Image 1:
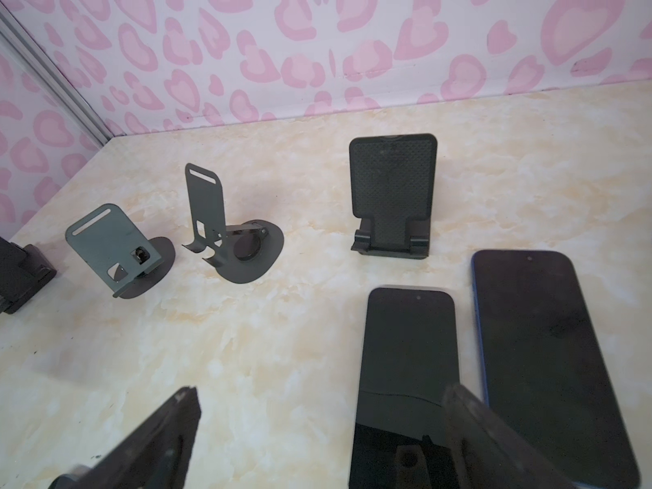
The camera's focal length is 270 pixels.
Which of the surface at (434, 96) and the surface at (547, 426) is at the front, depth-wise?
The surface at (547, 426)

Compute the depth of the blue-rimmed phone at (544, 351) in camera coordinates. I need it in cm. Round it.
Roughly 19 cm

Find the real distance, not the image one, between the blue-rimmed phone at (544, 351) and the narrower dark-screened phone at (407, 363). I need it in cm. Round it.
Roughly 9 cm

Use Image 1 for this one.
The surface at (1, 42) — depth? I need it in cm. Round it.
Roughly 50 cm

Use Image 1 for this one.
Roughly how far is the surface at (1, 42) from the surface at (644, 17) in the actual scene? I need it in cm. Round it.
Roughly 99 cm

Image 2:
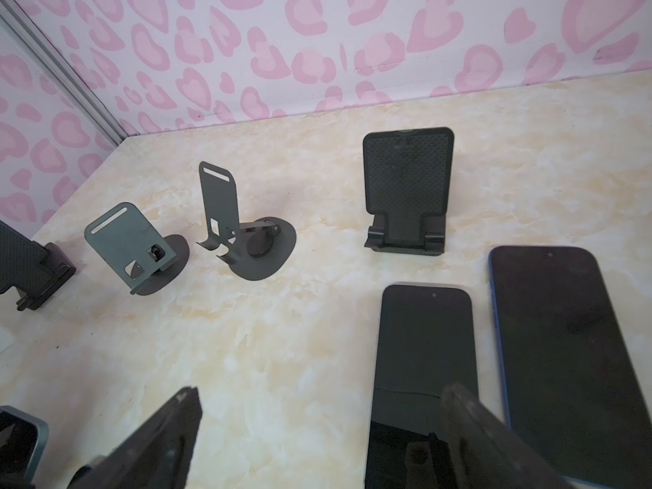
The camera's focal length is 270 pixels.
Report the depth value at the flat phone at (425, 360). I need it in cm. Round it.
Roughly 20 cm

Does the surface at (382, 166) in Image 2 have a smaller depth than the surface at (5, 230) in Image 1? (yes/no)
Yes

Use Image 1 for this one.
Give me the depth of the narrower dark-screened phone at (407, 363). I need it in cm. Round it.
Roughly 21 cm

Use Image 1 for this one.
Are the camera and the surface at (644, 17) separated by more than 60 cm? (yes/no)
No

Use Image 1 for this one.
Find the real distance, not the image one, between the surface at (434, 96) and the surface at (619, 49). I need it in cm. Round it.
Roughly 21 cm

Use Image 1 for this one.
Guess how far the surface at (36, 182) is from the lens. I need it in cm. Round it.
Roughly 56 cm

